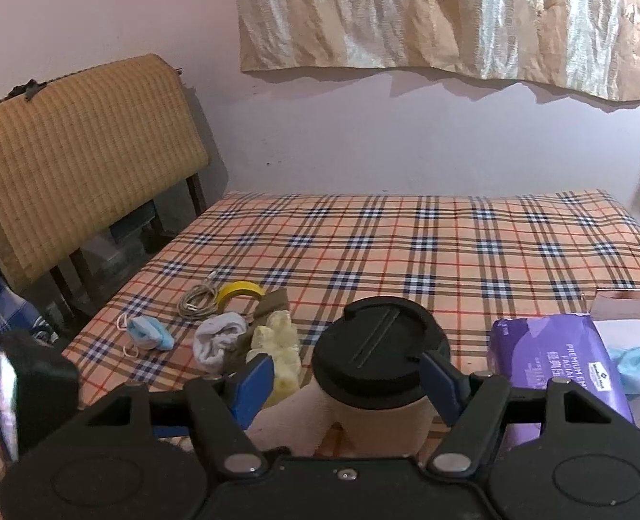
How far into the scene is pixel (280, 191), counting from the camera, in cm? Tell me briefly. From the lens, pixel (280, 191) is about 129.1 centimetres away.
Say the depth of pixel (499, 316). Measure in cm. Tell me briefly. Pixel (499, 316) has a depth from the camera of 37.1 centimetres.
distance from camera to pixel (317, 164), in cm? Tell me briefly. The camera is separated from pixel (317, 164) by 118.9 centimetres.
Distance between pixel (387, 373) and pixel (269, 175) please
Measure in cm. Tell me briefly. Straight-line distance, pixel (387, 373) to pixel (269, 175): 116.7 centimetres.
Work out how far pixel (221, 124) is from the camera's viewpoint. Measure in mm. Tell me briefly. The range from the camera to pixel (221, 124) is 1224 millimetres.
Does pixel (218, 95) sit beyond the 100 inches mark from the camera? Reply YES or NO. NO
